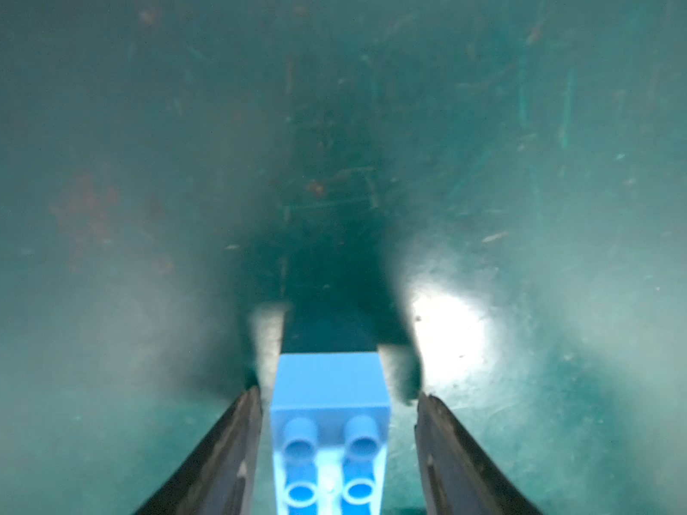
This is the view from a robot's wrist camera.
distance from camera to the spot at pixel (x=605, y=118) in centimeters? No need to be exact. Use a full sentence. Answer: Seen from the camera, the spot at pixel (x=605, y=118) lies at a depth of 7cm.
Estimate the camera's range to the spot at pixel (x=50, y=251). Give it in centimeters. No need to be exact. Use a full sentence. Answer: In camera coordinates, the spot at pixel (x=50, y=251) has a depth of 7cm.
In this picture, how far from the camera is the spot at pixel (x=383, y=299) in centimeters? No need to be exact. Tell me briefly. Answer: The depth at the spot at pixel (x=383, y=299) is 9cm.
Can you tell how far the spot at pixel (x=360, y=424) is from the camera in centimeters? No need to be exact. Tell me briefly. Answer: The depth at the spot at pixel (x=360, y=424) is 8cm.
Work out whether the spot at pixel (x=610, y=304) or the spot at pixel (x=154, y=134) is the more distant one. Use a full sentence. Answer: In this photo, of the spot at pixel (x=610, y=304) and the spot at pixel (x=154, y=134), the more distant one is the spot at pixel (x=610, y=304).
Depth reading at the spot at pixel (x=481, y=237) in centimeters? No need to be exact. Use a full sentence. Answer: The camera is separated from the spot at pixel (x=481, y=237) by 8cm.
